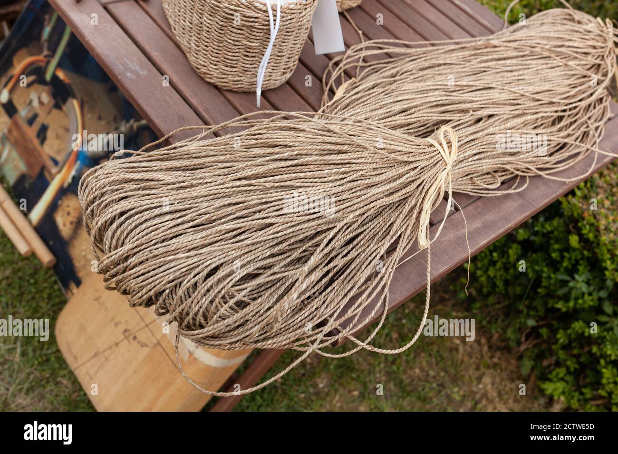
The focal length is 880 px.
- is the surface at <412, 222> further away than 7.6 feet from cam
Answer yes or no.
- no
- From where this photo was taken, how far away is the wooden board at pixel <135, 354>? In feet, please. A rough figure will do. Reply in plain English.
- The distance between the lens and the wooden board at pixel <135, 354> is 5 feet.
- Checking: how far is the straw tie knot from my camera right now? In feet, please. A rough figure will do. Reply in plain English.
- In camera coordinates, the straw tie knot has a depth of 4 feet.
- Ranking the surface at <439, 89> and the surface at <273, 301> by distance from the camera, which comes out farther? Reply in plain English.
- Between the surface at <439, 89> and the surface at <273, 301>, the more distant from the lens is the surface at <439, 89>.
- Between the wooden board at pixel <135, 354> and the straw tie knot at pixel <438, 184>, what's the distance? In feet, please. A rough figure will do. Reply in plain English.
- Between the wooden board at pixel <135, 354> and the straw tie knot at pixel <438, 184>, the distance is 2 feet.
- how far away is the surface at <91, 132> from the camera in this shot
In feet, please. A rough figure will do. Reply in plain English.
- In camera coordinates, the surface at <91, 132> has a depth of 6 feet.
